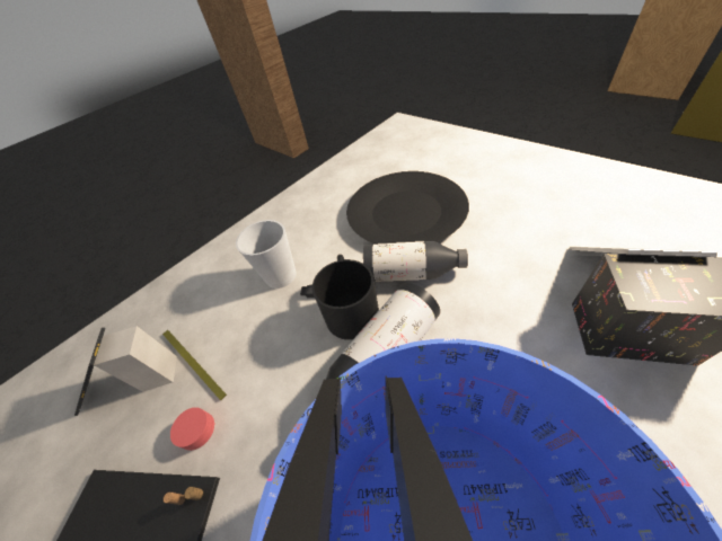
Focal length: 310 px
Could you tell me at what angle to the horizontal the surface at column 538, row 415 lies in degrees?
86
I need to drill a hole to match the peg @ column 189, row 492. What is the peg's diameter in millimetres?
10
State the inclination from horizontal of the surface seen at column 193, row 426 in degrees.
0
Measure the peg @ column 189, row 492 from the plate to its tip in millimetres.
18
